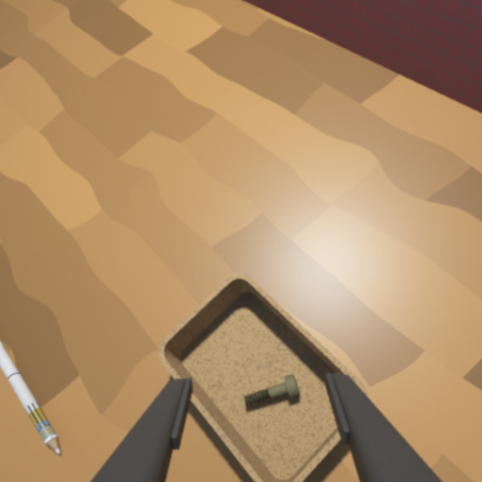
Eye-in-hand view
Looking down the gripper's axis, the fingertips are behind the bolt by 8.3 cm.
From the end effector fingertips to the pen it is 25.0 cm.
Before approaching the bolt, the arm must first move 1.2 cm to the right and 8.0 cm down.
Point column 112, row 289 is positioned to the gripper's left.
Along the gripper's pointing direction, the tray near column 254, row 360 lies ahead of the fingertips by 10.9 cm.
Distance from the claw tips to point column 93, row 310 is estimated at 22.6 cm.
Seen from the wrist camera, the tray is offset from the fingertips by 0.1 cm to the left.
